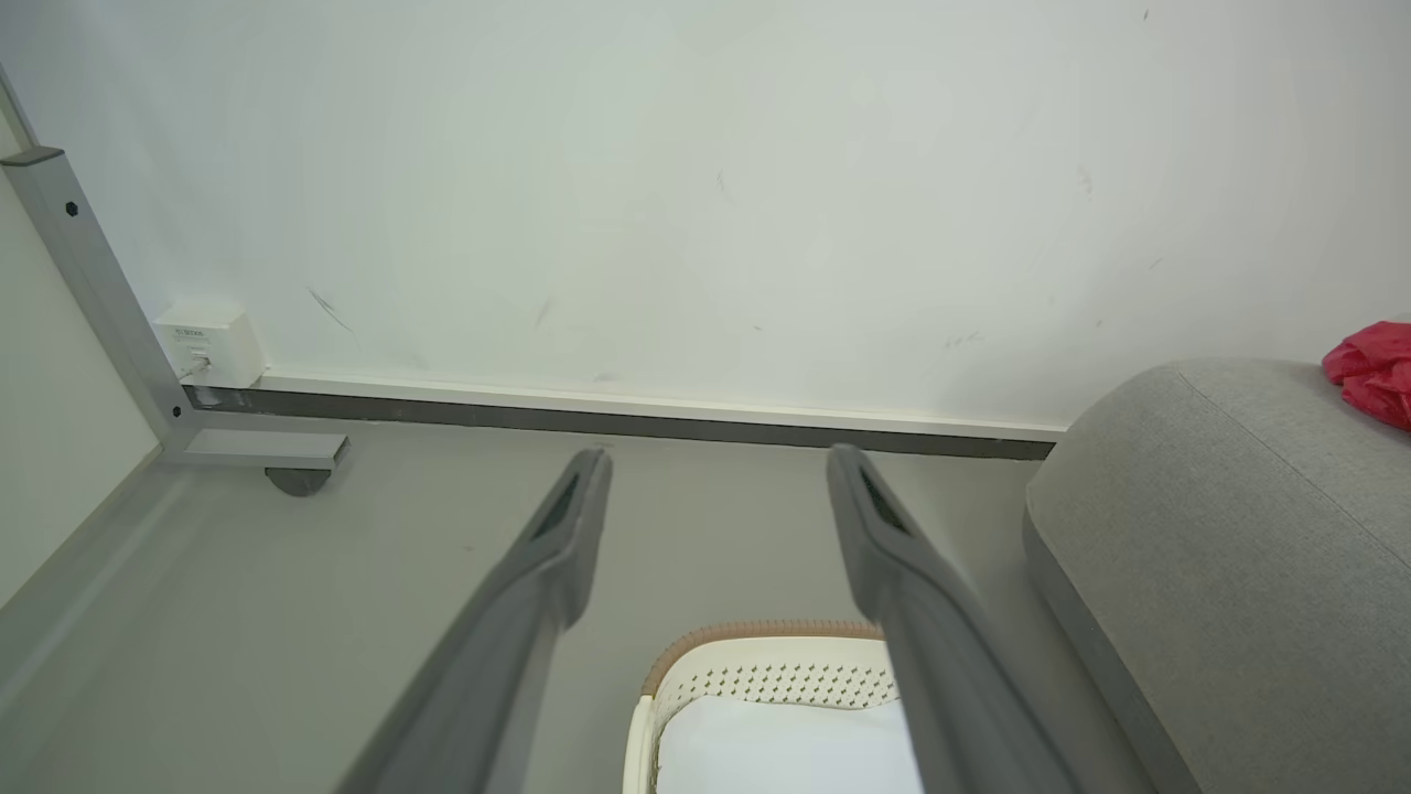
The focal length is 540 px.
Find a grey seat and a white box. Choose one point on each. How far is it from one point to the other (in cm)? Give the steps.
Grey seat: at (1217, 519), depth ≈ 43.1 cm
White box: at (203, 326), depth ≈ 62.6 cm
Difference across the image ≈ 105.1 cm
Depth difference = 62.6 − 43.1 = 19.5 cm
Total distance = √(difference across the image² + depth difference²) = √(105.1² + 19.5²) = 106.9 cm
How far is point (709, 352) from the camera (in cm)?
74.9
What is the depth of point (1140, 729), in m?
0.49
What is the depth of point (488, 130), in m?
0.56
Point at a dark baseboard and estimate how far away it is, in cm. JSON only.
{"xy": [237, 400], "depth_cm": 71.9}
